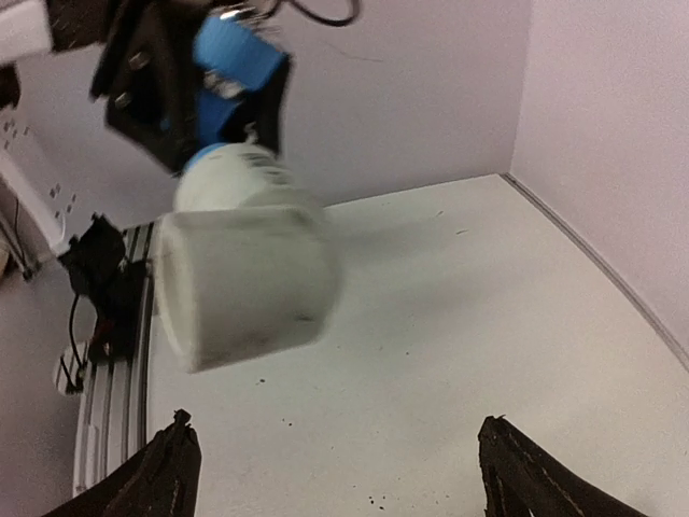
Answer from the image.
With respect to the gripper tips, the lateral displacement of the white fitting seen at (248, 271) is 1.9 centimeters left.
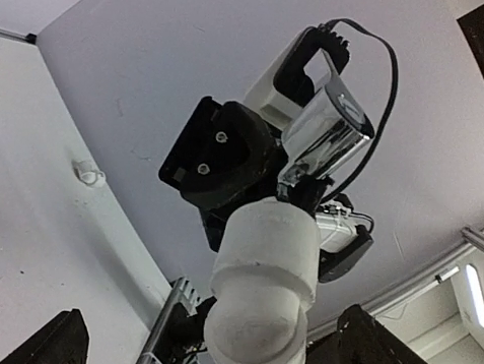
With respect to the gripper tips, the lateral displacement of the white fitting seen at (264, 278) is 1.5 centimeters right.
